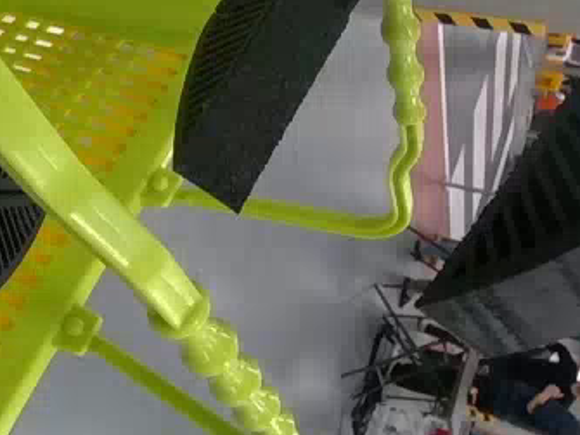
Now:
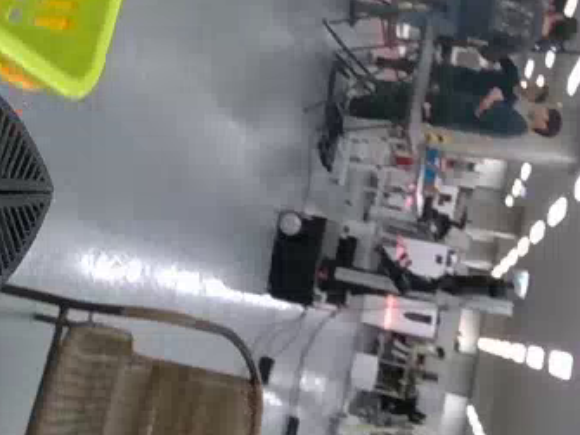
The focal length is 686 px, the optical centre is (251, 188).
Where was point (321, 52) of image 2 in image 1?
[367, 315]
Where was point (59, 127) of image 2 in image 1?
[63, 374]
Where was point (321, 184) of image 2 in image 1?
out of view
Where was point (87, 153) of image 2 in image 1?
[88, 405]
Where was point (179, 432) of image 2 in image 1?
out of view
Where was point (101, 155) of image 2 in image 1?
[104, 408]
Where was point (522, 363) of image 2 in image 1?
out of view
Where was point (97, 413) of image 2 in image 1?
out of view
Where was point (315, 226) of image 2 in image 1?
out of view
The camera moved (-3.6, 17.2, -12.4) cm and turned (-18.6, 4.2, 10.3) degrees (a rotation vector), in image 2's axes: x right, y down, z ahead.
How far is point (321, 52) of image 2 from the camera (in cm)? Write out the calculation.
Match in image 1: (367, 315)
Lens distortion: small
Corrected for the turn = (367, 315) rotated by (18.6, -4.2, -10.3) degrees = (316, 73)
Disparity in y = 73 − 52 = 21 px
Pixels from centre = 73 − 188 = -115 px
Depth = (focal length × move down − pixels from centre × move ahead) ÷ disparity = (686 × 17.2 − (-115) × (-12.4)) ÷ 21 = (11799.2 − 1426) ÷ 21 = 10373.2 ÷ 21 = 494.0 cm
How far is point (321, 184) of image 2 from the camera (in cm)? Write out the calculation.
Match in image 1: out of view, so can't triangulate
Estimated depth ≈ 560.3 cm
